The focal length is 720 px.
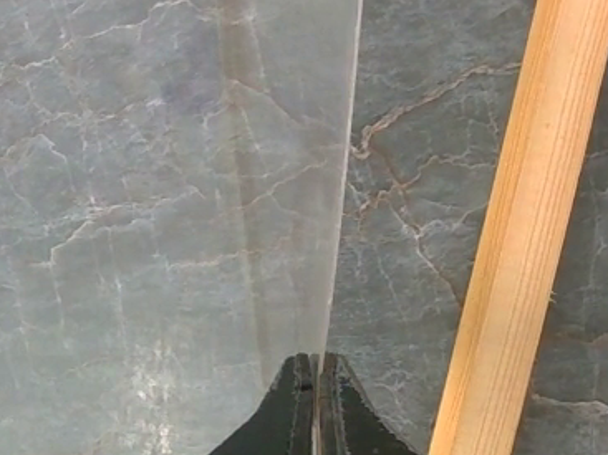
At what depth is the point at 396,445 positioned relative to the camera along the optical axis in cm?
9.2

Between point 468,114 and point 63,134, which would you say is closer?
point 468,114

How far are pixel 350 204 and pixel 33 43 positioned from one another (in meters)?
0.118

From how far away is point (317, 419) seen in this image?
10.5 cm

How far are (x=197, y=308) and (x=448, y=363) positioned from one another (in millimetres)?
77

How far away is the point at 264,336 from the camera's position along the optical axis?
0.214 m

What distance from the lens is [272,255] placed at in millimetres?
215

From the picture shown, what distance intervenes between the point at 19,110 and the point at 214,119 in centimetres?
6.8

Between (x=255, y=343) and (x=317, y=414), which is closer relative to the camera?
(x=317, y=414)

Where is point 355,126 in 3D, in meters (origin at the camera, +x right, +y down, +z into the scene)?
(0.015, -0.029, 0.213)

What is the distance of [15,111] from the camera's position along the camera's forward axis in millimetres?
240

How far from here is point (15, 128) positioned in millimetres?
240

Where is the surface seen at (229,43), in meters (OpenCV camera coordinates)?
(-0.023, -0.056, 0.224)

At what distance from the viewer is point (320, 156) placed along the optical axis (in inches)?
8.44

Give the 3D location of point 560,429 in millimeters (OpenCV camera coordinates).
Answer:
(71, 56, 191)

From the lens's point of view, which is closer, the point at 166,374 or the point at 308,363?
the point at 308,363

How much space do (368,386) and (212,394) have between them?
0.158 ft

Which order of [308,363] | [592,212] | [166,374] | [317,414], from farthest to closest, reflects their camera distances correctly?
[166,374] → [592,212] → [308,363] → [317,414]

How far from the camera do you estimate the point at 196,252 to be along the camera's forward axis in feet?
0.725

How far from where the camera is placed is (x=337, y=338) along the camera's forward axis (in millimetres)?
208

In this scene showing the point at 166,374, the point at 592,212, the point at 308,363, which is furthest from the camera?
the point at 166,374

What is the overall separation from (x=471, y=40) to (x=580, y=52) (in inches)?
1.40

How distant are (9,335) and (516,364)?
0.527ft
